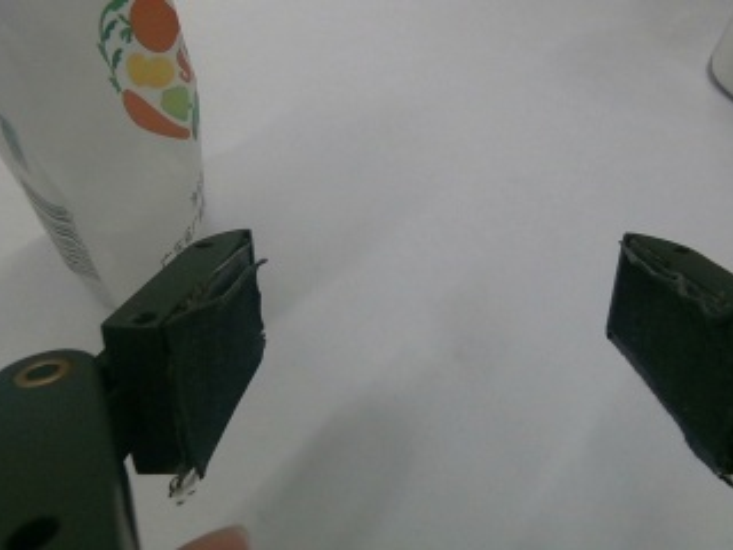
Q: closer one? the point at (358, 179) / the point at (596, 448)
Reply in plain English.
A: It's the point at (596, 448).
Q: Is the point at (241, 221) nearer the camera than the point at (514, 347) is? Return a boolean.
A: false
Q: Does the camera see the point at (188, 156) at a greater distance than the point at (379, 271)? Return a boolean.
A: false
Q: Depth estimate for the point at (479, 356), please. Reply in plain English.
A: Somewhere near 15.5 centimetres.
Q: Distance from the point at (596, 448) to the point at (479, 356)? Reply in plain English.
A: I'd say 4.2 centimetres.
Q: Roughly how far is the point at (188, 156) from the point at (379, 271) in the actual scene? Reply in plain English.
A: ~7.1 centimetres
